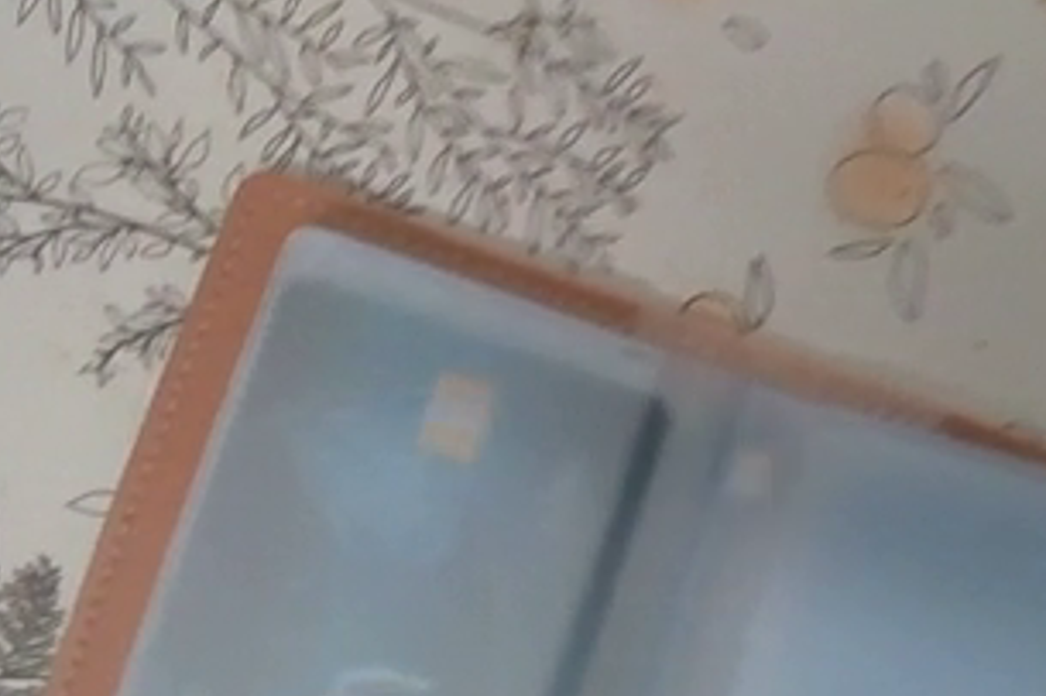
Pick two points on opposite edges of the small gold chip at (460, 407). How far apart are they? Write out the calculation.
True span ≈ 1.2 cm
Edge pixels: (444, 458), (472, 374)
Apparent span = √((472 − 444)² + (458 − 374)²) = 89 px
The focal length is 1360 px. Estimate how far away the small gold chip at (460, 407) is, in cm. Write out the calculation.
Depth = focal length × true span / apparent span = 1360 × 1.2 / 89 = 18.3 cm
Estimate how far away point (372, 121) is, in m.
0.191
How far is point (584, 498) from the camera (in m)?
0.180
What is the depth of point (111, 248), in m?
0.192
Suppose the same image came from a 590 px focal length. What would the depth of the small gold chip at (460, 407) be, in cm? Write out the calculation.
Depth = focal length × true span / apparent span = 590 × 1.2 / 89 = 8.0 cm
